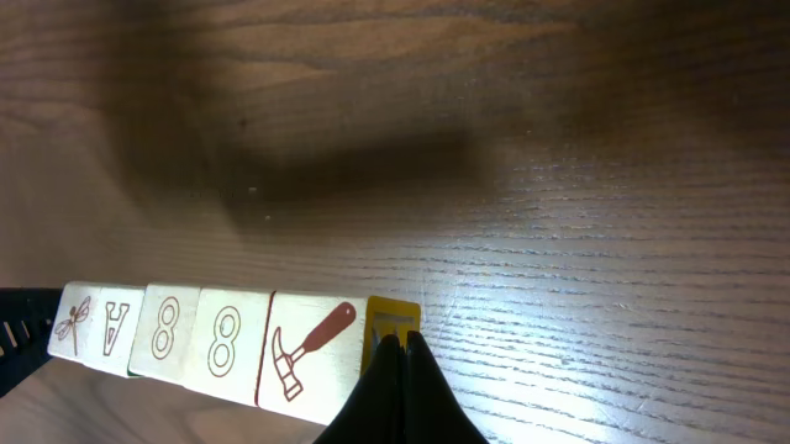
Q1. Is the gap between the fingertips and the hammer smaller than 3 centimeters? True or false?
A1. True

